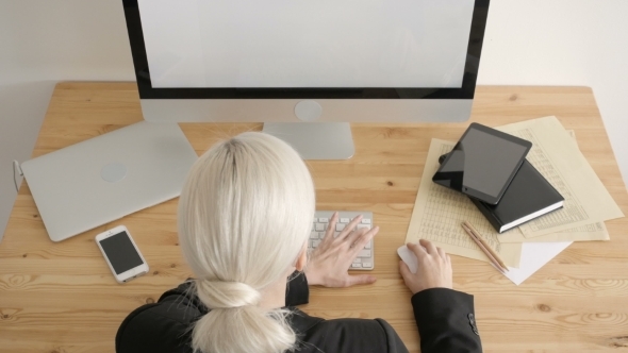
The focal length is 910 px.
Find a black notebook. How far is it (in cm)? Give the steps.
Position in the image: (522, 200)
Edges: (484, 216), (552, 186)
Size in the image = sqrt((552 - 484)^2 + (216 - 186)^2) = 74 px
Physical size: about 14.8 cm
Distance = focal length * physical size / size in the image = 910 * 14.8 / 74 = 182.0 cm
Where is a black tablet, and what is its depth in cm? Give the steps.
Position in the image: (482, 163)
Edges: (436, 183), (529, 141)
Size in the image = sqrt((529 - 436)^2 + (183 - 141)^2) = 102 px
Physical size: about 20.8 cm
Distance = focal length * physical size / size in the image = 910 * 20.8 / 102 = 185.6 cm
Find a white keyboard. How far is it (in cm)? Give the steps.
Position in the image: (343, 222)
Edges: (314, 214), (374, 254)
Size in the image = sqrt((374 - 314)^2 + (254 - 214)^2) = 72 px
Physical size: about 14.3 cm
Distance = focal length * physical size / size in the image = 910 * 14.3 / 72 = 180.7 cm
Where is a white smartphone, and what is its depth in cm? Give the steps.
Position in the image: (121, 254)
Edges: (106, 231), (135, 276)
Size in the image = sqrt((135 - 106)^2 + (276 - 231)^2) = 54 px
Physical size: about 10.6 cm
Distance = focal length * physical size / size in the image = 910 * 10.6 / 54 = 178.6 cm
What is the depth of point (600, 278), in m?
1.752
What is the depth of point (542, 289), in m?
1.735
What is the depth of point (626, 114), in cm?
221.2
